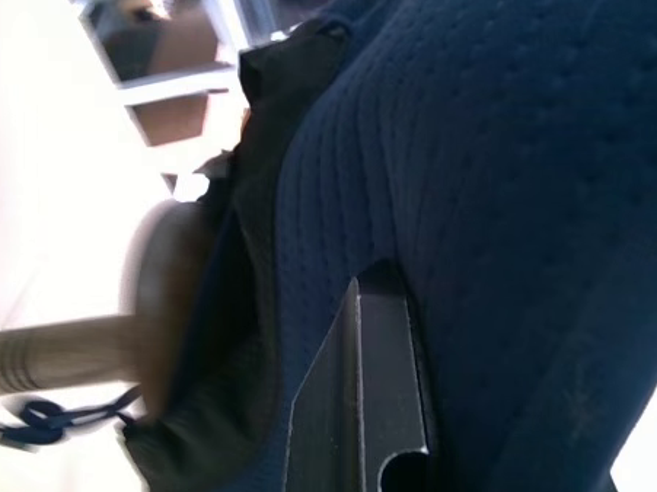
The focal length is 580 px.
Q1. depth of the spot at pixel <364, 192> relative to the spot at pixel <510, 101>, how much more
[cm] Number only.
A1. 3.6

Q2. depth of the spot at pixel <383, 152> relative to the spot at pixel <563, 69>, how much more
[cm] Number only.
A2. 3.3

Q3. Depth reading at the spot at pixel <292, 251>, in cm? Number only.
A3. 12.7

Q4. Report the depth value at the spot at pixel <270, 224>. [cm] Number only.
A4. 13.3

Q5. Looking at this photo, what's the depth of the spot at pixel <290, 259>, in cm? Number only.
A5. 12.7

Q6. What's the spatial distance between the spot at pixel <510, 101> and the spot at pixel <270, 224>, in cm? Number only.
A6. 7.2

